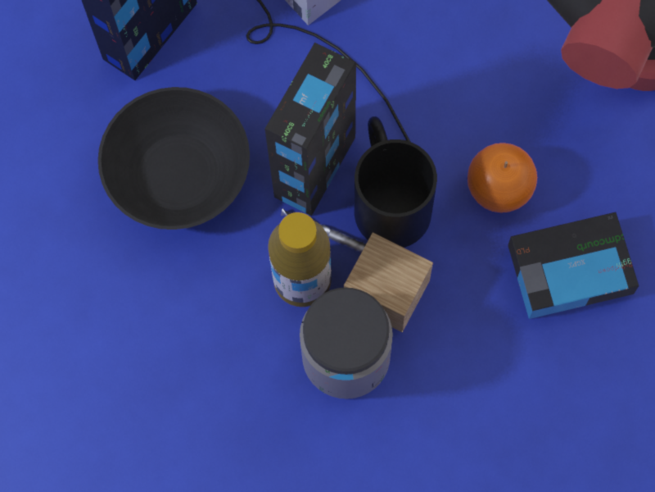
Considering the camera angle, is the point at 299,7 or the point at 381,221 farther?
the point at 299,7

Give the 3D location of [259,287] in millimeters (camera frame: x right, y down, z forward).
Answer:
(-59, 36, 1363)

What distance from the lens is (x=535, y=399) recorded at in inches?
52.34

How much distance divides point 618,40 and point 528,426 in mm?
363

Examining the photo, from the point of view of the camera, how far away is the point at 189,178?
54.72 inches

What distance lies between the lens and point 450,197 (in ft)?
4.546

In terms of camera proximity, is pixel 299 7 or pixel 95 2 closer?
pixel 95 2

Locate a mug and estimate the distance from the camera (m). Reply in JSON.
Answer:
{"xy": [394, 189], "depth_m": 1.384}

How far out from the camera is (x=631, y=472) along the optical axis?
51.56 inches

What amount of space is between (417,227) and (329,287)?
95 mm

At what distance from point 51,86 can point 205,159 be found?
6.35 inches

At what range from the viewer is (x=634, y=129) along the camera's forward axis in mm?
1403

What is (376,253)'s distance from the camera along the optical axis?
1313 mm

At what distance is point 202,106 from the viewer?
1383 millimetres

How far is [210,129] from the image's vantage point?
1.393 meters

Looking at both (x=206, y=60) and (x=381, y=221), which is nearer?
(x=381, y=221)

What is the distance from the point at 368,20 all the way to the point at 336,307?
1.051 ft

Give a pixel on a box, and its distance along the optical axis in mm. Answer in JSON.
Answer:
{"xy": [312, 128], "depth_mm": 1228}

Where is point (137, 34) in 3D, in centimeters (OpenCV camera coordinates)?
(-16.7, -18.5, 136.4)
